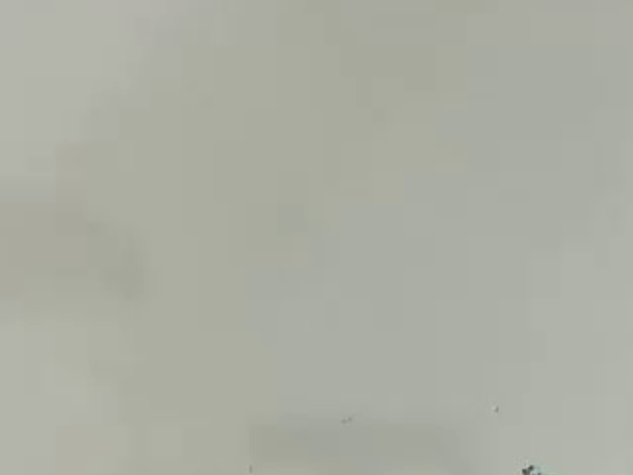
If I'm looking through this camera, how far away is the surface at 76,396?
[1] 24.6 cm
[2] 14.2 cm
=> 1
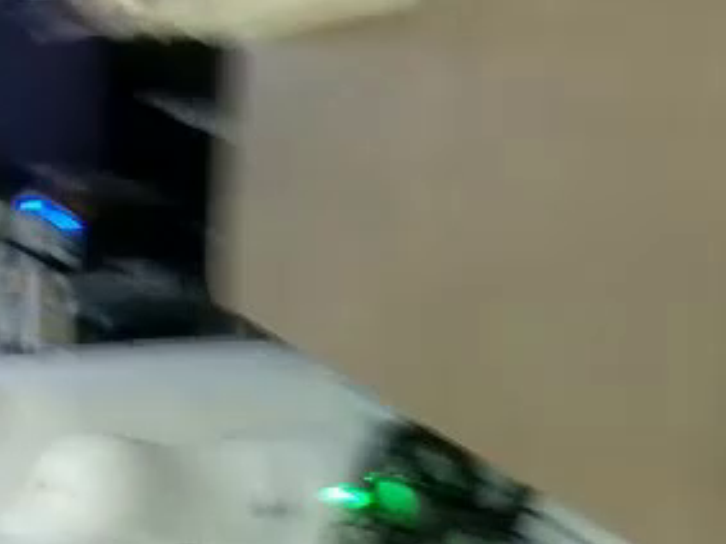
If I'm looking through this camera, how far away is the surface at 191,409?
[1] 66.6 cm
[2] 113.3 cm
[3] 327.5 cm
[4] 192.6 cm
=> 4
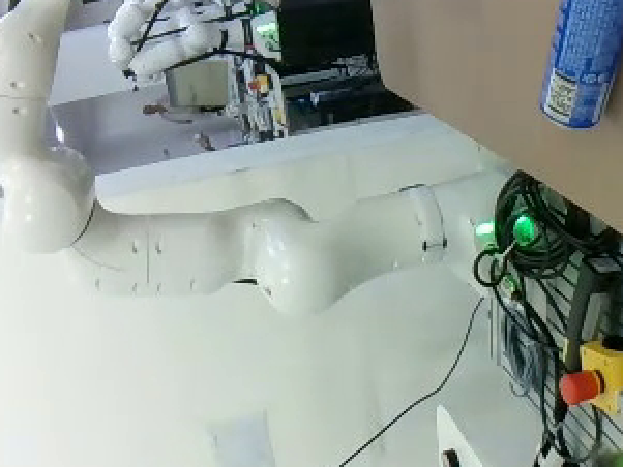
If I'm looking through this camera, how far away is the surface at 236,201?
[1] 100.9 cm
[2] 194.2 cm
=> 2
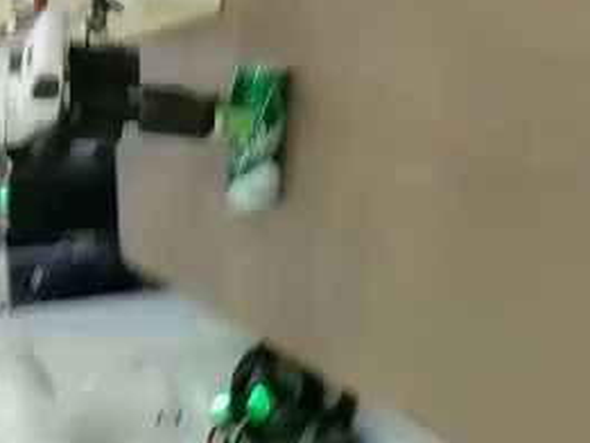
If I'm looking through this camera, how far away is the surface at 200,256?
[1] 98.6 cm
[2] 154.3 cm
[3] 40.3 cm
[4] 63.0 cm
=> 1
